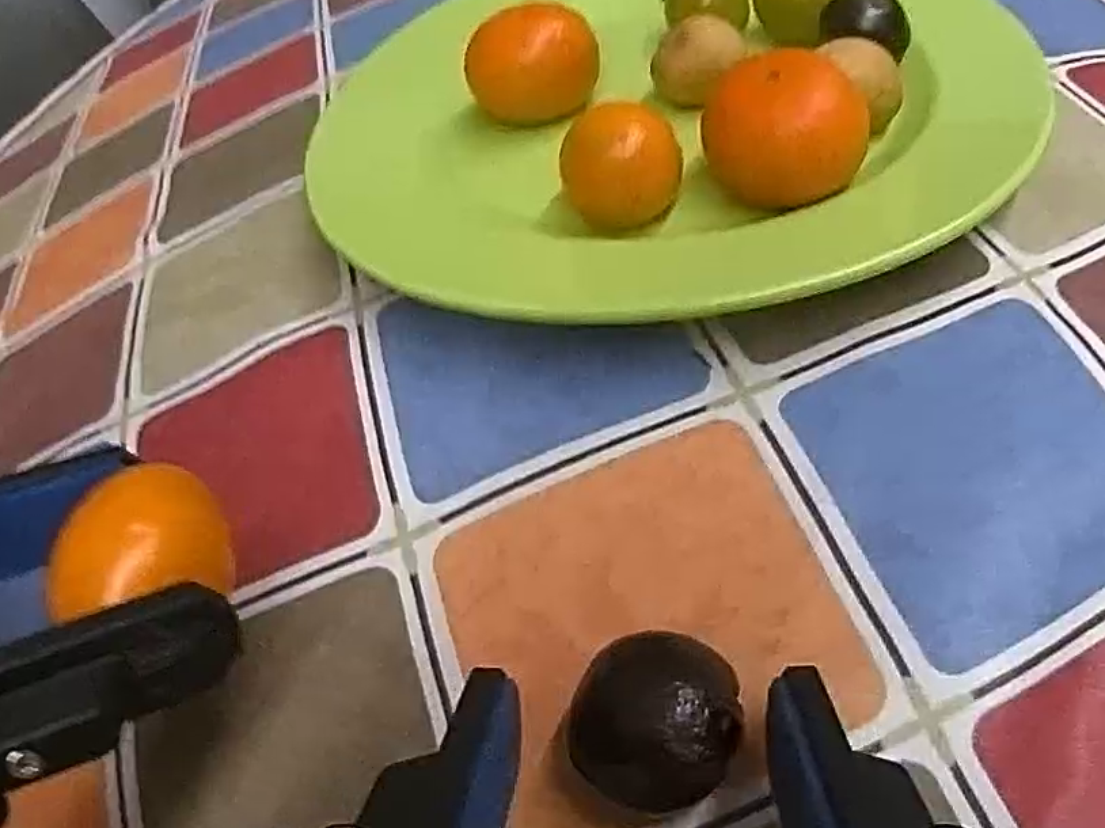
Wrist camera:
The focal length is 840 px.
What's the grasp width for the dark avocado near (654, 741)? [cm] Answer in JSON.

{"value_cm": 2.5}

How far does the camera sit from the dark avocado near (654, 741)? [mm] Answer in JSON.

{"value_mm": 114}

